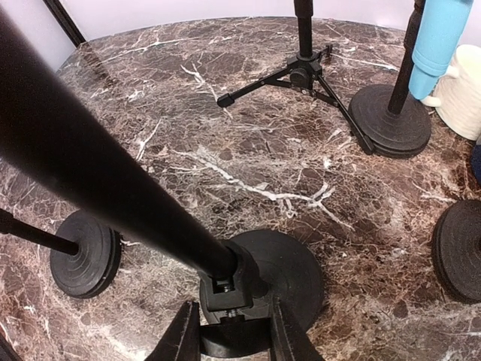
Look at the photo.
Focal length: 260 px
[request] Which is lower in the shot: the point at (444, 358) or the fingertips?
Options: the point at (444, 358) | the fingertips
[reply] the point at (444, 358)
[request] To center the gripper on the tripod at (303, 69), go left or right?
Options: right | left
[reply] right
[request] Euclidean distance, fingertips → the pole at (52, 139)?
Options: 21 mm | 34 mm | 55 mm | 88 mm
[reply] 88 mm
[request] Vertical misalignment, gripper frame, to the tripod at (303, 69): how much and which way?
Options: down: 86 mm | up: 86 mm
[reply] up: 86 mm
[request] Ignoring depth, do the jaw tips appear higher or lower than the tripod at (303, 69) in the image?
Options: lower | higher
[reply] lower
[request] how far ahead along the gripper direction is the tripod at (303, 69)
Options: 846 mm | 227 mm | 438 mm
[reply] 227 mm
